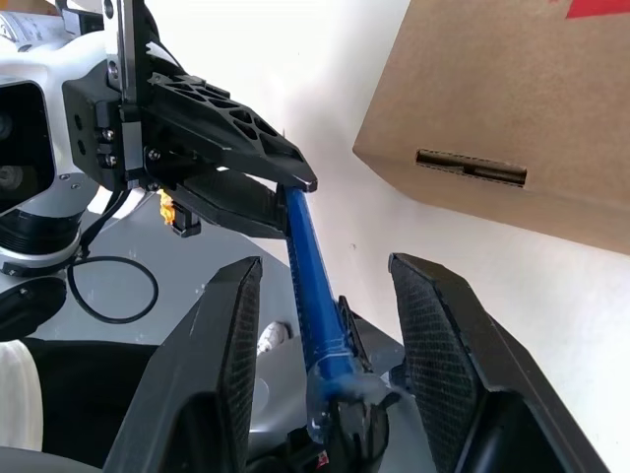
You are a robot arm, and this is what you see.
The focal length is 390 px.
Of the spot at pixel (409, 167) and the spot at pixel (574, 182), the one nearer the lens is the spot at pixel (574, 182).
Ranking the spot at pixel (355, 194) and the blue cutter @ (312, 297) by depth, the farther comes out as the spot at pixel (355, 194).
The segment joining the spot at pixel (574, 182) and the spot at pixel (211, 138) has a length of 0.111 m.
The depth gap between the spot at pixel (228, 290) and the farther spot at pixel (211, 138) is 0.052 m.
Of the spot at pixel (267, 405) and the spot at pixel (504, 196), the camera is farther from the spot at pixel (267, 405).
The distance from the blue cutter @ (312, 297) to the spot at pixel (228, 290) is 0.026 m.
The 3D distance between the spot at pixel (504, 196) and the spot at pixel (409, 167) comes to 0.035 m.
